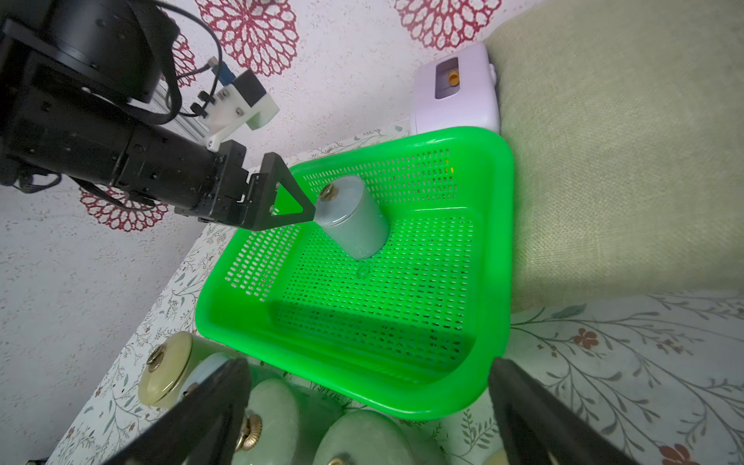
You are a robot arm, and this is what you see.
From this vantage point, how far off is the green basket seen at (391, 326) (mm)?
Estimated at 306mm.
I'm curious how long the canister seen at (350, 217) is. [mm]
around 109mm
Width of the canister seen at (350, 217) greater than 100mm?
No
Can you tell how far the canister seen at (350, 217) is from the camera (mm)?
It's 314mm away.
